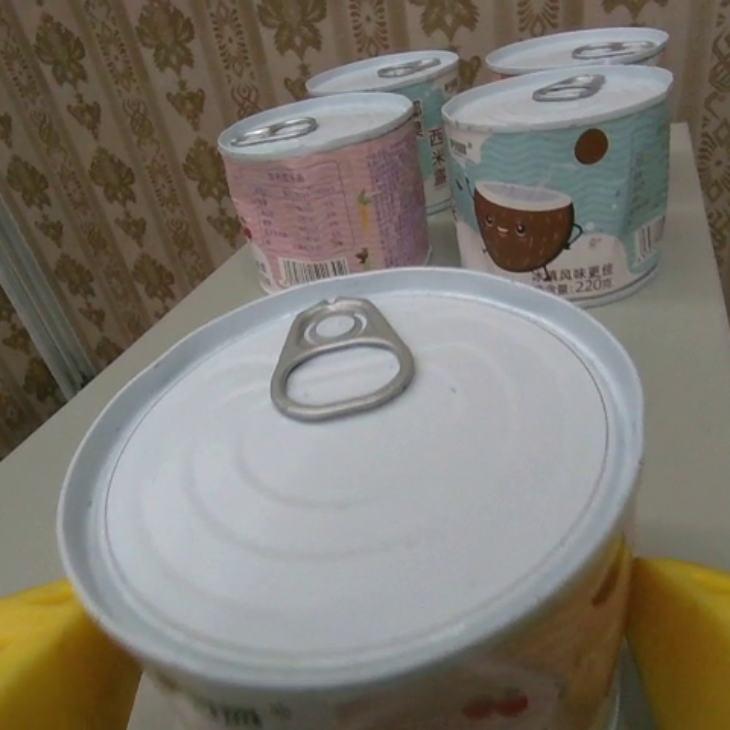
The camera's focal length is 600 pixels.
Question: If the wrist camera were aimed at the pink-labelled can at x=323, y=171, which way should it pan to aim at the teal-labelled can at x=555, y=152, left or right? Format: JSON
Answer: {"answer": "right"}

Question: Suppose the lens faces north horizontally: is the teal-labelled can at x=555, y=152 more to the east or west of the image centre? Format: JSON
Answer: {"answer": "east"}

